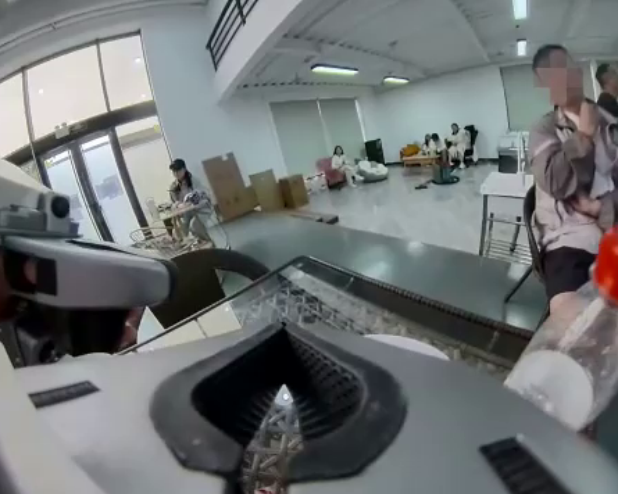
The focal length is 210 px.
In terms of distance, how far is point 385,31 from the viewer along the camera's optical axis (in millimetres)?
2068

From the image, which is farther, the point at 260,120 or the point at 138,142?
the point at 260,120

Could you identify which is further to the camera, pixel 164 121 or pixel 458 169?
pixel 458 169

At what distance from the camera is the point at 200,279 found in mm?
727

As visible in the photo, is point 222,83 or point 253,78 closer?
point 222,83

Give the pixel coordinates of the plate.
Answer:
[400,343]

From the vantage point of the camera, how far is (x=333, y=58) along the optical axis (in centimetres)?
280.8

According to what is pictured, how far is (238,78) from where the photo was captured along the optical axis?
234.4cm

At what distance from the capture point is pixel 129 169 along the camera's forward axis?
8.966ft

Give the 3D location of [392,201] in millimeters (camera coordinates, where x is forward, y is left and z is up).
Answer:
(3354, -1395, 722)

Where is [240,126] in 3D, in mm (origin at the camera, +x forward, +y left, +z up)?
(3428, 1266, 2252)

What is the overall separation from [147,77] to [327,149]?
407.1 centimetres

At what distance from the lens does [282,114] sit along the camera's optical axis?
388.9 cm

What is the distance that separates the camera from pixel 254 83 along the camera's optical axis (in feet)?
10.430

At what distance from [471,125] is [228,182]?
5.770 m

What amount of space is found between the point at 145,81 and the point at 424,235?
4.958m

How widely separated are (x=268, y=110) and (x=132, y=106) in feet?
8.509

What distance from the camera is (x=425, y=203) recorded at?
3014 millimetres
